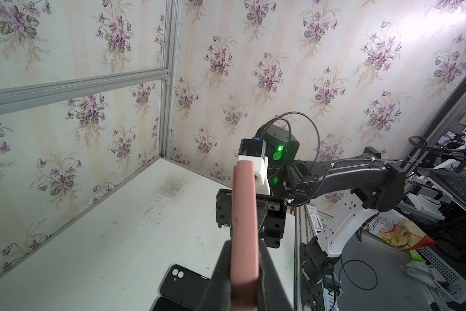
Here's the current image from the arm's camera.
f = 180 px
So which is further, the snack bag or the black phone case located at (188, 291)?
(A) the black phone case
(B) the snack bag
B
